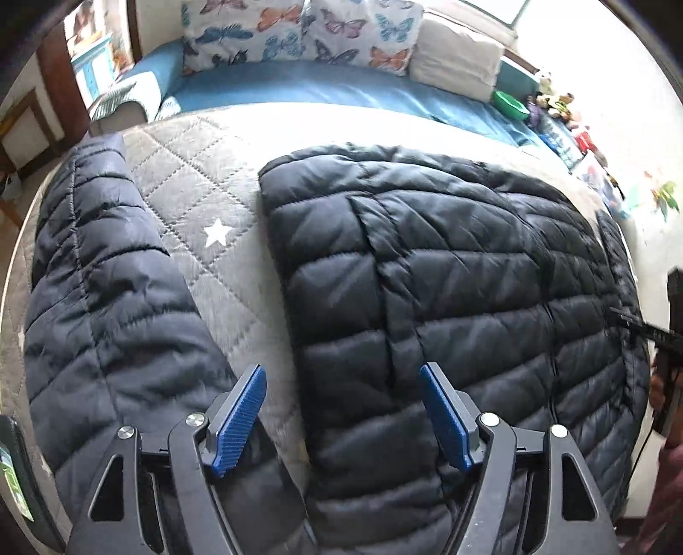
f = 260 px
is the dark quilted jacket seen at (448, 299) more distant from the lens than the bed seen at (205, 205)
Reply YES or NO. NO
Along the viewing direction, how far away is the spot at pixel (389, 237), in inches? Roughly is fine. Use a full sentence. Relative to the camera, the spot at pixel (389, 237) sits at a depth of 6 in.
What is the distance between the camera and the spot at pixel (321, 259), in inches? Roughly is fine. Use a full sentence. Along the camera's viewing axis, the spot at pixel (321, 259) is 6 in out.
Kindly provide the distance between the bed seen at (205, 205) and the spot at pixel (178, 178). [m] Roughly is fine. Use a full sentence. The distance separating the bed seen at (205, 205) and the spot at pixel (178, 178) is roughly 0.05 m.
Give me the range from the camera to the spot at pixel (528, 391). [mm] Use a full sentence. The spot at pixel (528, 391) lies at roughly 160 mm from the camera.
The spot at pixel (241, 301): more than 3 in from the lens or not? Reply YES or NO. YES
